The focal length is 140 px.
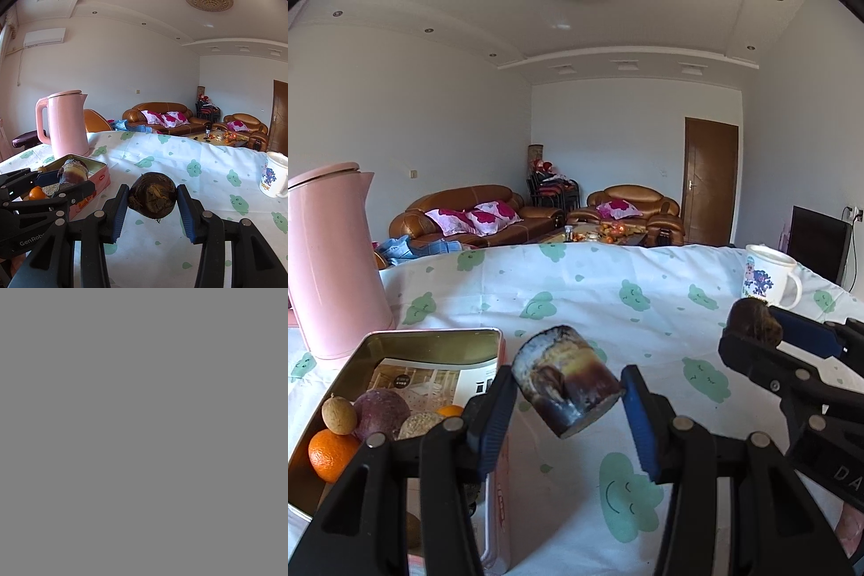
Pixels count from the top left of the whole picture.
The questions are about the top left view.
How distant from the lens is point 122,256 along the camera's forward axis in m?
0.136

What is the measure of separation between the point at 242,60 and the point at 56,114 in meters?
4.757

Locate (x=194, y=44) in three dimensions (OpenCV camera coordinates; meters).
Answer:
(1.409, -3.004, 3.036)

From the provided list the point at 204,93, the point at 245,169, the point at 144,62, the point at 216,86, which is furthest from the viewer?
the point at 204,93

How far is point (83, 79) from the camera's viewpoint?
85.42 inches

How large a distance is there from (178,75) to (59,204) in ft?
13.606

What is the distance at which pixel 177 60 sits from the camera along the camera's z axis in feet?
11.102

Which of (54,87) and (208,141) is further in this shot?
(54,87)

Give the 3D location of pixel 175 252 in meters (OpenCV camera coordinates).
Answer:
(0.041, 0.150, 0.140)

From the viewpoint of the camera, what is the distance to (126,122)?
1571 mm

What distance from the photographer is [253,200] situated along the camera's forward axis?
0.706ft

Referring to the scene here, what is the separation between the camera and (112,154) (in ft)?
1.481

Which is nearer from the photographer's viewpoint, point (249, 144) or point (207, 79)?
point (249, 144)

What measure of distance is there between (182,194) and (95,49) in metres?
2.951

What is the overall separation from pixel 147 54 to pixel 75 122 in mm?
3221

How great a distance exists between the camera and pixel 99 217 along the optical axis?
0.231ft

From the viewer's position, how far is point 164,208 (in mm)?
101
